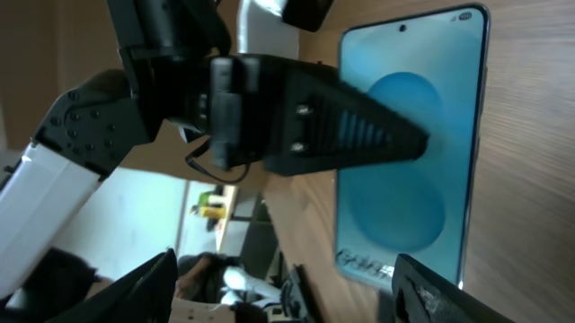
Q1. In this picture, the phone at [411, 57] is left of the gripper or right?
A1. Right.

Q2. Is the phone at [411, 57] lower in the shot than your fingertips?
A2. No.

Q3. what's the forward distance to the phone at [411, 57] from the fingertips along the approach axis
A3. 7.4 cm.

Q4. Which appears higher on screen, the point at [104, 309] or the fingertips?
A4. The fingertips.

